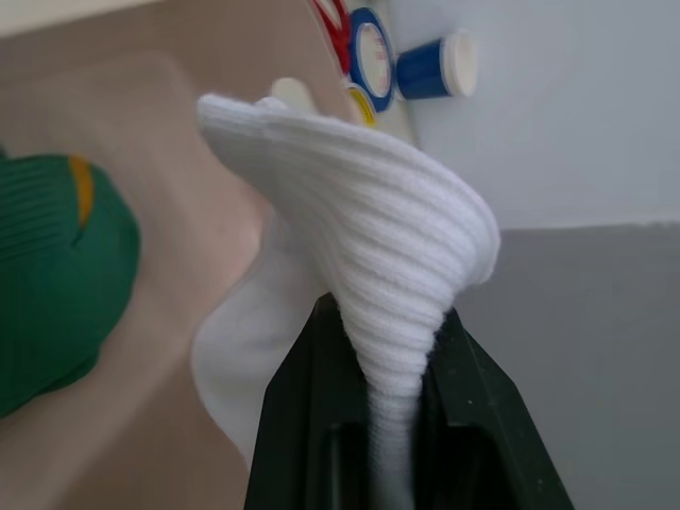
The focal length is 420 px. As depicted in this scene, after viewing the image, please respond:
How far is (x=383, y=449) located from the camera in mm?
62

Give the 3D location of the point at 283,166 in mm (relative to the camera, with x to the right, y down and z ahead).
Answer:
(-9, -14, 67)

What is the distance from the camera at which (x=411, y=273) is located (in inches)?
2.38

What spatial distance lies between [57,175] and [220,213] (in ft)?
0.381

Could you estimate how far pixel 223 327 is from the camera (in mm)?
116

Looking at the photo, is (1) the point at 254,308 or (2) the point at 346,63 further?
(2) the point at 346,63

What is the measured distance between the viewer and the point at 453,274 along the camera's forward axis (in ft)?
0.207

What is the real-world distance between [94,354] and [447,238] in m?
0.197

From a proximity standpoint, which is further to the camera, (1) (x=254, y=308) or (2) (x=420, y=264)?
(1) (x=254, y=308)

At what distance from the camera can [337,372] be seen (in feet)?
0.196

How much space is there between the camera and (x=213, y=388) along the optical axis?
0.115 m

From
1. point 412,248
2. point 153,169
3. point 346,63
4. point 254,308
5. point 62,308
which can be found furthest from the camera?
point 346,63

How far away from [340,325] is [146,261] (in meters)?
0.196

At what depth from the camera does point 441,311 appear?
64 millimetres

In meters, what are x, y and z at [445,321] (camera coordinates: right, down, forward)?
(0.017, 0.011, 0.066)

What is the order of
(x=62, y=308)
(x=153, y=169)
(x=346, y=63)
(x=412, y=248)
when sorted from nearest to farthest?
(x=412, y=248), (x=62, y=308), (x=153, y=169), (x=346, y=63)

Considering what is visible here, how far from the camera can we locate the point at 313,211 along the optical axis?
0.067m

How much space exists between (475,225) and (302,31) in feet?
0.583

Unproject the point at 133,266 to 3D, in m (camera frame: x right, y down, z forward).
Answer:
(-0.103, 0.007, 0.207)

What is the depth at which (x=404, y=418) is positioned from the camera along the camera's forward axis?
0.061 metres

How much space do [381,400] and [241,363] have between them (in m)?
0.062

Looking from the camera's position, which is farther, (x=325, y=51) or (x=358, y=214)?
(x=325, y=51)
